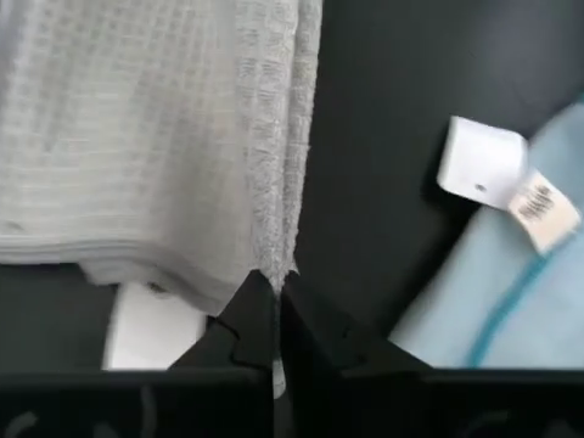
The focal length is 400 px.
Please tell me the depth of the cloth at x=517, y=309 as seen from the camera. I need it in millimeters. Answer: 181 millimeters or so.
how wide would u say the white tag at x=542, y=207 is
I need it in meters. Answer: 0.031 meters wide.
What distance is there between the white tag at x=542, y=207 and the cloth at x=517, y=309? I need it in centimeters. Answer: Estimated: 4.8 centimeters.
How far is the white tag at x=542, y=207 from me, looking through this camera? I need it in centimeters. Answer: Roughly 17.7 centimeters from the viewpoint.
